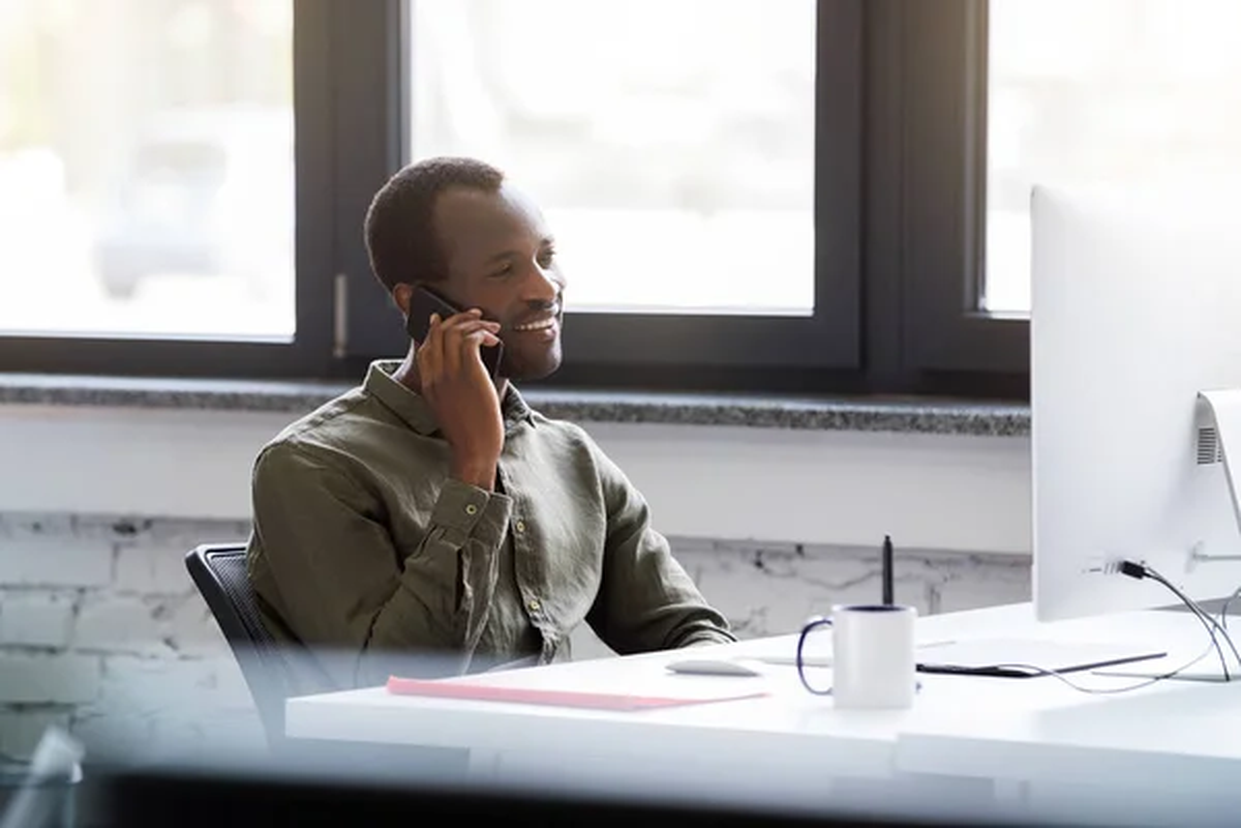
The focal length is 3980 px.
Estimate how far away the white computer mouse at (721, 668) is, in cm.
406.2
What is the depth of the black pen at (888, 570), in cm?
388.1
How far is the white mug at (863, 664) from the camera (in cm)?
384.1
